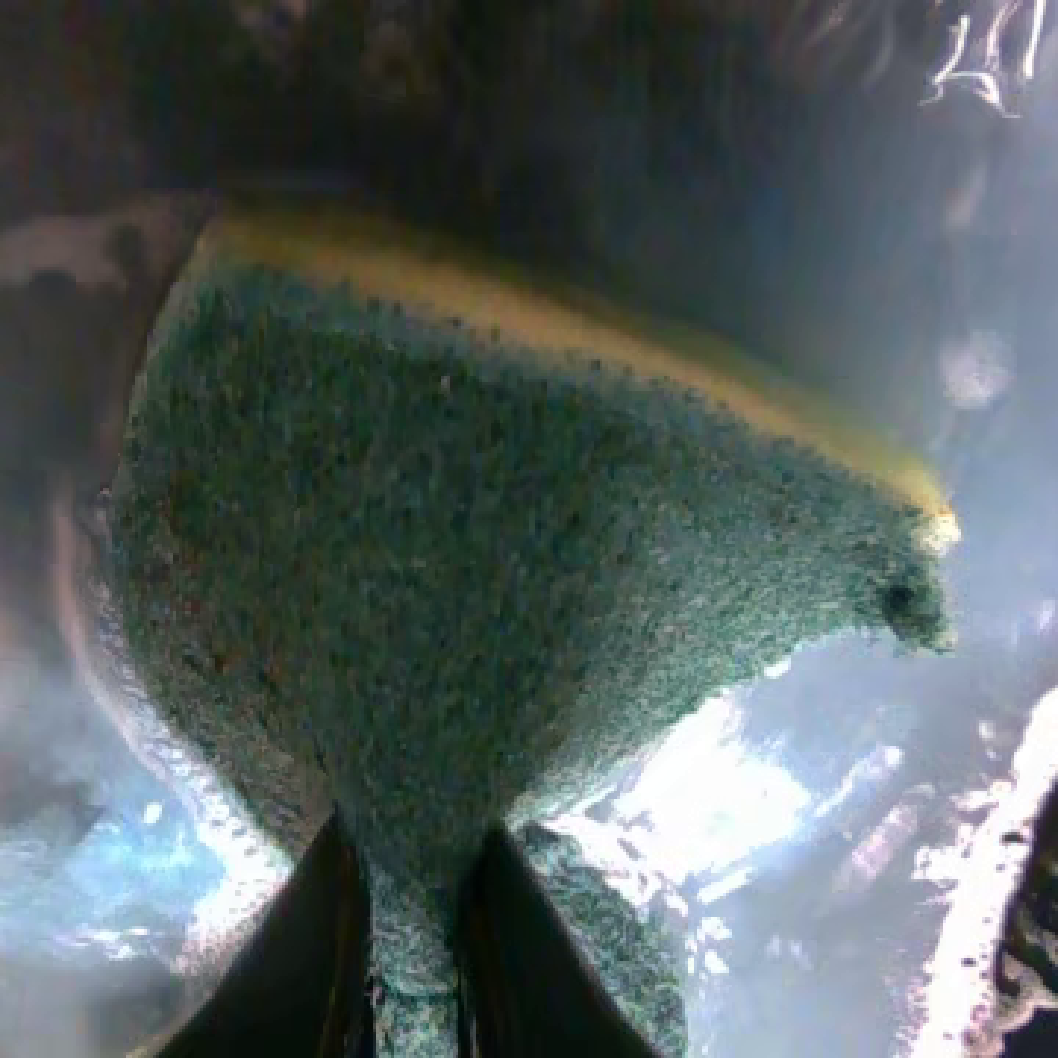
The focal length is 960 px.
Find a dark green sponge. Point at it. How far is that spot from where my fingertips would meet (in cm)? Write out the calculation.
Where the fingertips would meet: pixel (403, 868), depth ≈ 9.5 cm
Dark green sponge: pixel (495, 524), depth ≈ 8.2 cm
Ahead = object depth − fingertip depth = 8.2 − 9.5 = -1.3 cm
Right of the fingertips ≈ 0.8 cm
Down from the fingertips ≈ -3.4 cm
Total distance = √(ahead² + right² + down²) = √((-1.3)² + 0.8² + (-3.4)²) = 3.7 cm
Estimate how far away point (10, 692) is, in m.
0.09
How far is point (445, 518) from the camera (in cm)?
8.2
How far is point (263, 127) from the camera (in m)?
0.07
